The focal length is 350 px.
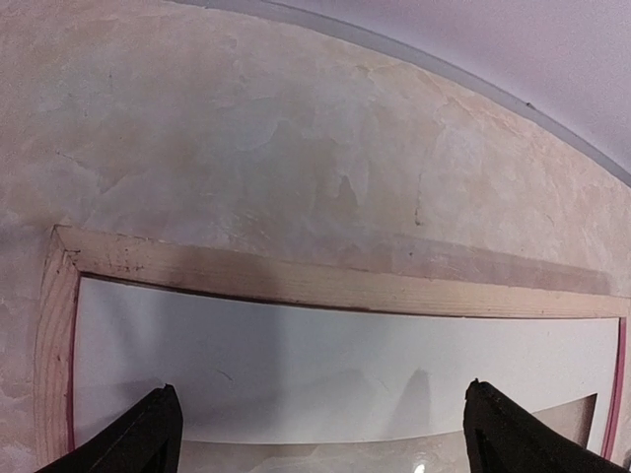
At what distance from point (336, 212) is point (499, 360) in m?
0.10

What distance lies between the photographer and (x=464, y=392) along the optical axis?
0.13 metres

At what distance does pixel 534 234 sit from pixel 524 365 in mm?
78

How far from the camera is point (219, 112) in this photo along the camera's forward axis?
140mm

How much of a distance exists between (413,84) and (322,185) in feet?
0.28

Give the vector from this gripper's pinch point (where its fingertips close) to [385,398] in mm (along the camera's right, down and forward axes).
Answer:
(24, 10, 26)

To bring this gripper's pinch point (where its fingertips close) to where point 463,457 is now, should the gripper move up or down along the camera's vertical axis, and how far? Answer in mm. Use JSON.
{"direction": "down", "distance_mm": 58}

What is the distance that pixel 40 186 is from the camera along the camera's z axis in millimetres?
112

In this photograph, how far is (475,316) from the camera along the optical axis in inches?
5.42

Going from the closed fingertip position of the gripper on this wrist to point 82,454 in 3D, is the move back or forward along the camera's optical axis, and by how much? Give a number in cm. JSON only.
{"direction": "back", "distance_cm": 4.0}

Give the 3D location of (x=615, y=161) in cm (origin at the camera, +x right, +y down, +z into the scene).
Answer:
(28.6, -7.3, 24.2)

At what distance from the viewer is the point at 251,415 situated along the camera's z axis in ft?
0.35

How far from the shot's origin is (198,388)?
0.10 metres

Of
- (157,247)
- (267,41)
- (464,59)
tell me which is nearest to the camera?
(157,247)

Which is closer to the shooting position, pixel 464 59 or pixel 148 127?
pixel 148 127

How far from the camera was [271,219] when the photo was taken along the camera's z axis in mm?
137

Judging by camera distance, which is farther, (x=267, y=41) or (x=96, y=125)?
(x=267, y=41)

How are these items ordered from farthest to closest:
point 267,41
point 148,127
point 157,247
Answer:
point 267,41, point 148,127, point 157,247

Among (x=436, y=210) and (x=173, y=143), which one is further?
(x=436, y=210)

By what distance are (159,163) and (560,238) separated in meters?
0.23

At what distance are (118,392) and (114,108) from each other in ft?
0.38

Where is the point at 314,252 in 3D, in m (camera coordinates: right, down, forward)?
(-0.001, 0.006, 0.138)

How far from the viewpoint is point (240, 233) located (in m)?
0.13

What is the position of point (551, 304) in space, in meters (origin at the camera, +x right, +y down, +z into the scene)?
(0.120, 0.034, 0.148)

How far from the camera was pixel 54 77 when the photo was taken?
4.74 inches

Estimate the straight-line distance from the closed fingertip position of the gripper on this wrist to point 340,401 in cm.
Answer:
2.4

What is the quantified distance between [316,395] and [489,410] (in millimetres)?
59
